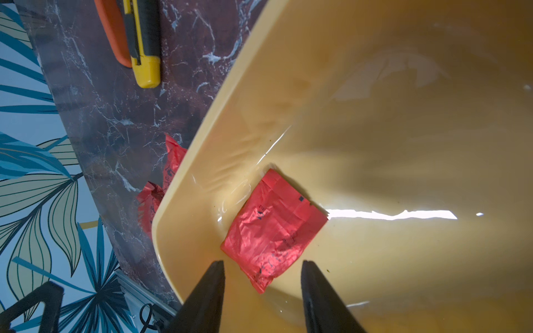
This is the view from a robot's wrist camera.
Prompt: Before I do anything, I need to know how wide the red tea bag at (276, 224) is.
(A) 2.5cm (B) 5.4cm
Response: (B)

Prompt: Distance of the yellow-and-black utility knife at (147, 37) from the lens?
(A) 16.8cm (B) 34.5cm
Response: (A)

